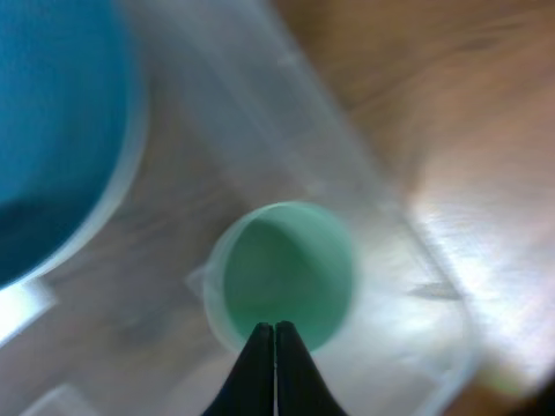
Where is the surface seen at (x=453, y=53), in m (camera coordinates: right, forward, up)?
(0.161, 0.341, 0.141)

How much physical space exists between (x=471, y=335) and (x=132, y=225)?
0.30 metres

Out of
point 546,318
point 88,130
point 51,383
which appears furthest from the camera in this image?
point 546,318

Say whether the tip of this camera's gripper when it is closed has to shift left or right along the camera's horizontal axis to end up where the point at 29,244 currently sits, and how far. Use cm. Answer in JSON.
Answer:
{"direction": "left", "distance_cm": 12.8}

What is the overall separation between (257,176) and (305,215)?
48 mm

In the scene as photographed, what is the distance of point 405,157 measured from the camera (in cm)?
31.9

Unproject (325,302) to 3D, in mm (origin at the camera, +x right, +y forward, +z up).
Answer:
(37, 286, -72)

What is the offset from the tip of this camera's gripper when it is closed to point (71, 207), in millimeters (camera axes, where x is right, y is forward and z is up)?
(-108, 102, 34)

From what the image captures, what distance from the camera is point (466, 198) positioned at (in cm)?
33.6

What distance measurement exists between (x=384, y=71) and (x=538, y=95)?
0.18 metres

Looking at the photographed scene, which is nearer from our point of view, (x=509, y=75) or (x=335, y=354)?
(x=335, y=354)

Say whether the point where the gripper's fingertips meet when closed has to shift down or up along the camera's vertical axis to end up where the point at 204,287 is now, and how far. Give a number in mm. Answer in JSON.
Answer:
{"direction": "down", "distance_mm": 21}

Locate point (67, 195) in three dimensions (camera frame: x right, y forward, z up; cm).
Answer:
(-11.6, 20.6, 0.7)

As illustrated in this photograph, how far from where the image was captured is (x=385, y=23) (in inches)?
12.62

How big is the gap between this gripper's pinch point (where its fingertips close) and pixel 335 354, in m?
0.22

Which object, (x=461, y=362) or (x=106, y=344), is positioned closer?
(x=106, y=344)

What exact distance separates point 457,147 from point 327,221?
145mm

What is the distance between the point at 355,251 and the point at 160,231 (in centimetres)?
15.0

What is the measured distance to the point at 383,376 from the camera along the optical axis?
11.89 inches

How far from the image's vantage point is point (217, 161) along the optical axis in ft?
0.89

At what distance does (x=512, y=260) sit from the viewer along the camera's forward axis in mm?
349

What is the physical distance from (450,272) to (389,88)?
0.17 metres

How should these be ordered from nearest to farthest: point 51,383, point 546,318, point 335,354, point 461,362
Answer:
point 51,383
point 335,354
point 461,362
point 546,318

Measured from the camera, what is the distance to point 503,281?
1.129 ft

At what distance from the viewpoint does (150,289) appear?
252 millimetres

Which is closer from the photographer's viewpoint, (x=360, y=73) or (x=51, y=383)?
(x=51, y=383)

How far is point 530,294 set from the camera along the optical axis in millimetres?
354
